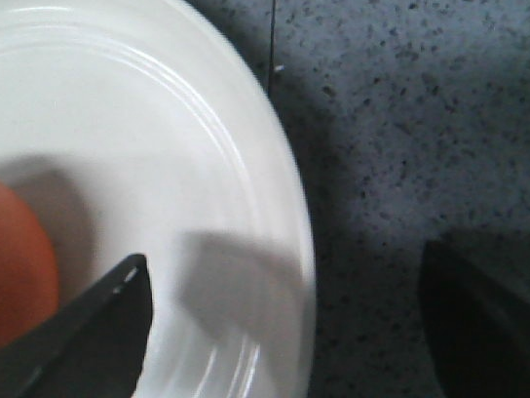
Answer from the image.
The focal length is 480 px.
Q1. How far left or right should I steer the arm to line up with the plate near 121,115 (mm)? Answer in a sentence.
A1. Lining my fingers up with the plate near 121,115 takes a sideways move of 50mm left.

Q2. Determine whether the orange near 15,265 is positioned to the right of the gripper in the frame.
A2. No.

Q3. Determine, in the wrist camera frame, whether the TCP must shift up or down to point straight at the plate near 121,115. Answer in a sentence.
A3. To be aimed dead at the plate near 121,115, I should move in my camera view up.

Q4. Approach-axis distance from fingertips to the plate near 121,115, please. (in mm) Answer in a sentence.
A4. The plate near 121,115 lies ahead of the gripper tips, along the gripper axis, by 40mm.

